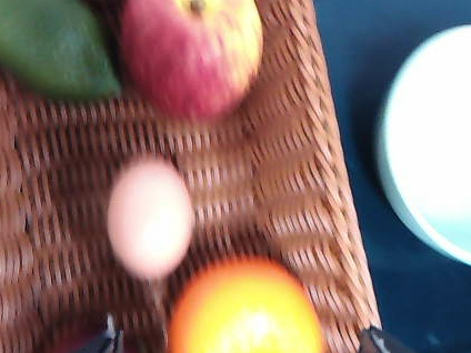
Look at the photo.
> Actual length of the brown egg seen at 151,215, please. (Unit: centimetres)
6.2 cm
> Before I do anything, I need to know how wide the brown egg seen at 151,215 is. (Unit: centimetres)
4.3 cm
